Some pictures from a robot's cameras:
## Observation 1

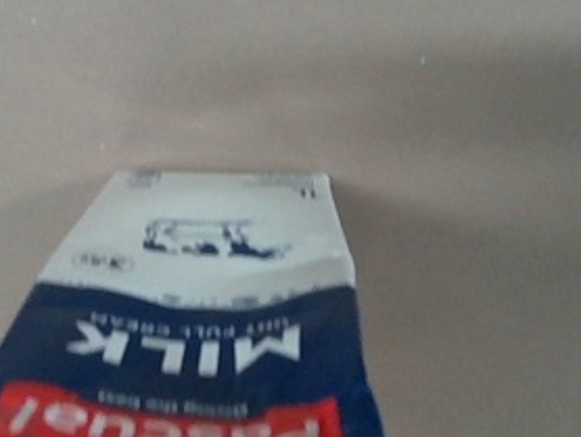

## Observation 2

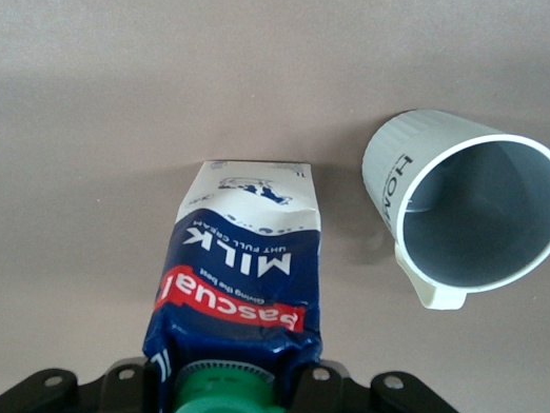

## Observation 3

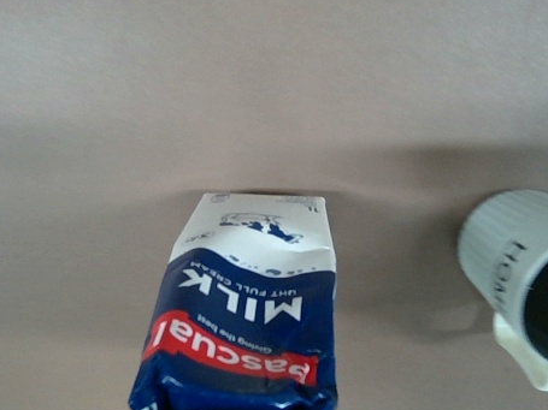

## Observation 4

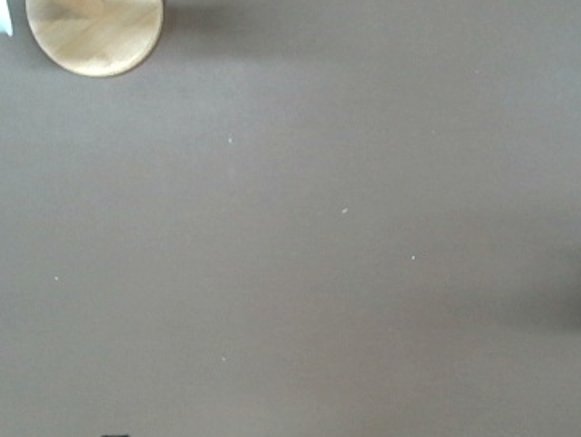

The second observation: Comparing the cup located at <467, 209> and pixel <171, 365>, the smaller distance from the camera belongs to pixel <171, 365>.
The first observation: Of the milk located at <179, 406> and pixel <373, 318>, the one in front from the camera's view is the milk located at <179, 406>.
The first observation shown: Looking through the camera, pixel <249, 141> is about 0.28 m away.
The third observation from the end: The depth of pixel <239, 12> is 0.25 m.
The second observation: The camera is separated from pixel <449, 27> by 0.25 m.
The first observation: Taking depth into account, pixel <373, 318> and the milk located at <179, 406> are 0.18 m apart.
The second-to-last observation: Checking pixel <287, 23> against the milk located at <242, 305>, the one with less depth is the milk located at <242, 305>.
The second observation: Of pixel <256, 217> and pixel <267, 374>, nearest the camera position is pixel <267, 374>.
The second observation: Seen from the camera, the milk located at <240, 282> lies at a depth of 0.14 m.
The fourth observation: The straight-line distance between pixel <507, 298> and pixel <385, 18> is 0.30 m.
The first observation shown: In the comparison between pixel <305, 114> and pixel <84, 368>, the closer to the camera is pixel <84, 368>.
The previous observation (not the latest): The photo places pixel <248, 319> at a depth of 0.14 m.
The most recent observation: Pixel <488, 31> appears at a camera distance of 0.58 m.
